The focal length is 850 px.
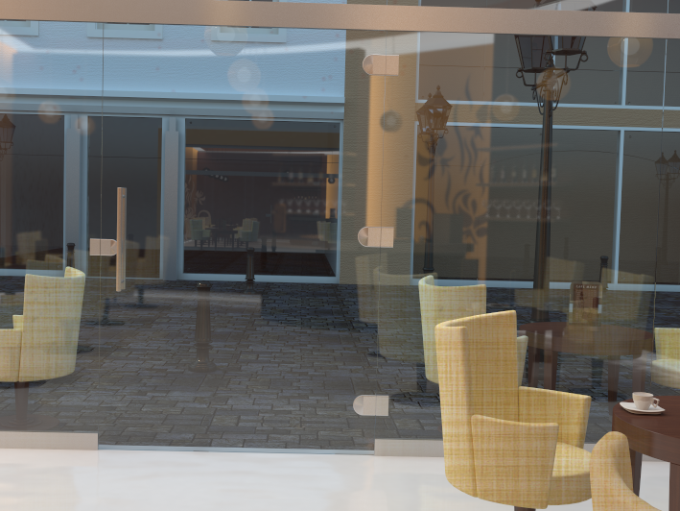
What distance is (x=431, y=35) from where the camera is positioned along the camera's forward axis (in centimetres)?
496

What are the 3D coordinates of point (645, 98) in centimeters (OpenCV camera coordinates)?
(179, -92, 503)

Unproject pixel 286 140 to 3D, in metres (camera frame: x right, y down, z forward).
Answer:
(-0.31, -0.67, 4.96)

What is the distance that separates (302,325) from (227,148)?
1.12m

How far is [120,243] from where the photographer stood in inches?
192

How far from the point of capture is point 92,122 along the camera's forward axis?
16.1ft

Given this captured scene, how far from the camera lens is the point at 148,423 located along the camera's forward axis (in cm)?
501

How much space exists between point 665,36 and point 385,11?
1.64m

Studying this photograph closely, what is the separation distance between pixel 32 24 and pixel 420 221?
2.52 m

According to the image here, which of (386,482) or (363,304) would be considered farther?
(363,304)

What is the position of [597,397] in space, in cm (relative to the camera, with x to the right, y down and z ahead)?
(154, 84, 512)

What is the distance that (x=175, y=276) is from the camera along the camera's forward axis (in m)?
4.97

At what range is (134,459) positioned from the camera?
15.9 ft

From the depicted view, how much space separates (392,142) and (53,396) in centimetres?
249

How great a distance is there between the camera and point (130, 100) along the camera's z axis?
490 centimetres

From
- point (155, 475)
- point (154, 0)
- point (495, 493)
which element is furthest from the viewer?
point (154, 0)

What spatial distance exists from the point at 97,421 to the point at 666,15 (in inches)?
161

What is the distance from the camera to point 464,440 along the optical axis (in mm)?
3342

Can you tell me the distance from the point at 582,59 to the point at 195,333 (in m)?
2.78

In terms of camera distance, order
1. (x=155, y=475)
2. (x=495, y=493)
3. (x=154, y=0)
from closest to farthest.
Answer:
(x=495, y=493), (x=155, y=475), (x=154, y=0)

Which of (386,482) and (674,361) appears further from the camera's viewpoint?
(674,361)

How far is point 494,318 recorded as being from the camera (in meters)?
3.87

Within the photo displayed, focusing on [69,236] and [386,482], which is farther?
[69,236]
